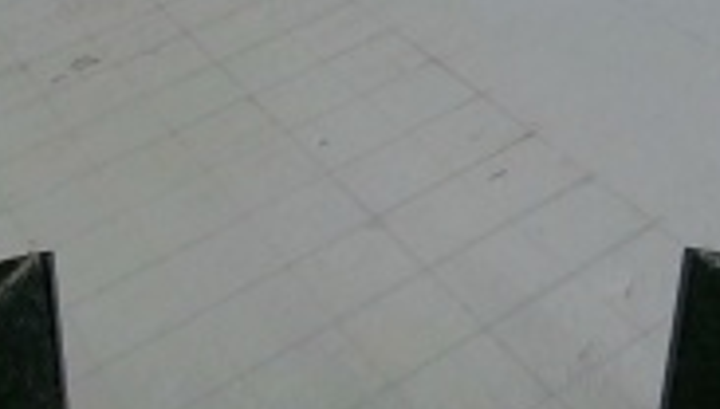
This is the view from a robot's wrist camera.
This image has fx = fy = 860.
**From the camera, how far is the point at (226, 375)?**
Approx. 17cm.

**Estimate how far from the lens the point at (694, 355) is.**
Approx. 10cm.

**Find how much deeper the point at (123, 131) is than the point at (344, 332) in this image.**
Approx. 5cm.

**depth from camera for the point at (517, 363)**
Approx. 17cm.

